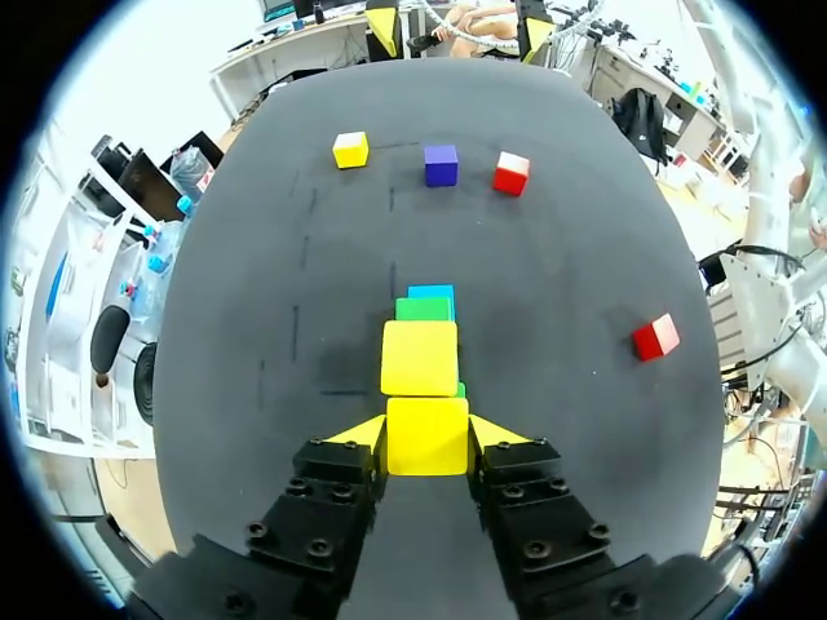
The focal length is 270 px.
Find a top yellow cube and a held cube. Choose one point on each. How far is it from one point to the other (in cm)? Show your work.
Top yellow cube: at (420, 358), depth ≈ 10.6 cm
Held cube: at (427, 435), depth ≈ 9.8 cm
Offset across the image ≈ 3.0 cm
Depth offset = 10.6 - 9.8 = 0.8 cm
Straight-line distance = sqrt(offset across the image^2 + depth offset^2) = sqrt(3.0^2 + 0.8^2) = 3.1 cm
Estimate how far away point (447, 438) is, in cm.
9.8
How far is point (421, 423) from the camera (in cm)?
10.0
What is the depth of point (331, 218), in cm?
24.1
